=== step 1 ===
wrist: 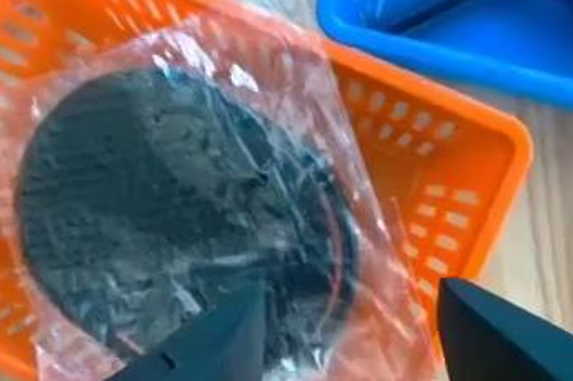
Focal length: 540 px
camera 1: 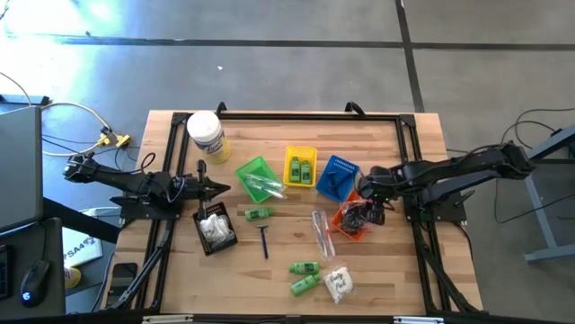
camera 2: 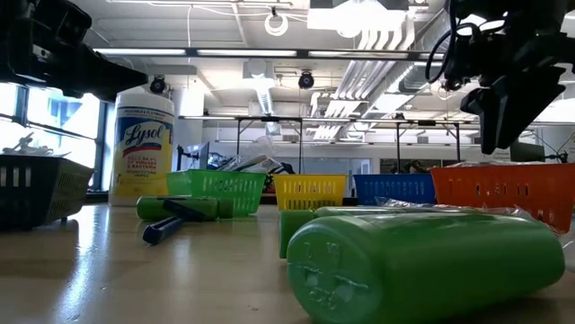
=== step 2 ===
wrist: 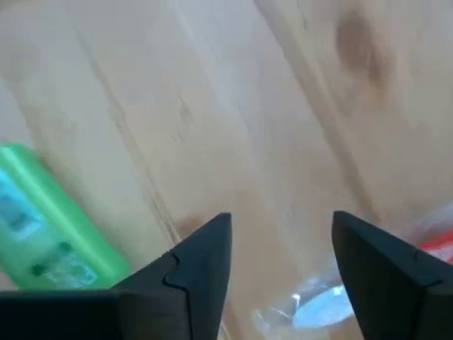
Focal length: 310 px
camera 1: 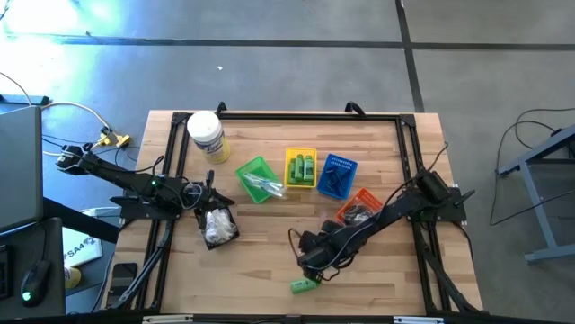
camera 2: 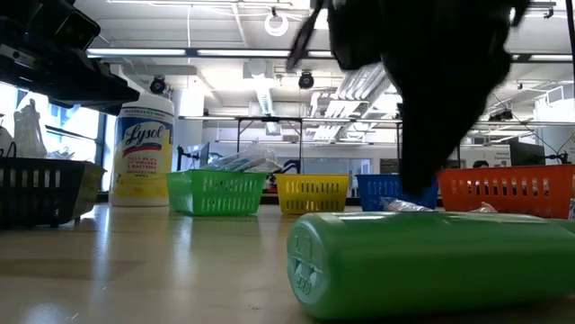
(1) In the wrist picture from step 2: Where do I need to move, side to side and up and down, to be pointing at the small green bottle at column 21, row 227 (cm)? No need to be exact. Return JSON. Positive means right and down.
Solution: {"right_cm": -10, "down_cm": 1}
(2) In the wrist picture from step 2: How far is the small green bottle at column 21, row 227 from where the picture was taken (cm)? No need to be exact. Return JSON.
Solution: {"value_cm": 12}
